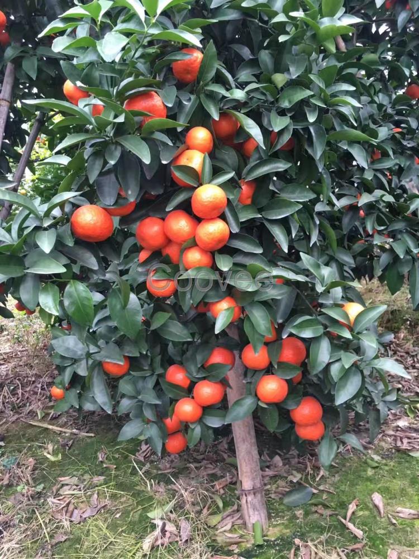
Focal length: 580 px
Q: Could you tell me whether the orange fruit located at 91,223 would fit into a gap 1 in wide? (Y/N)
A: N
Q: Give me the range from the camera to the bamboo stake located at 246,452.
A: 47.4 in
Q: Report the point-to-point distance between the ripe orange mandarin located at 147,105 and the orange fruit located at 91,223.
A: 7.5 in
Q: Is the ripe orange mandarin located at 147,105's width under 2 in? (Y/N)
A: N
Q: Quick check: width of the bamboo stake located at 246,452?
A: 1.7 in
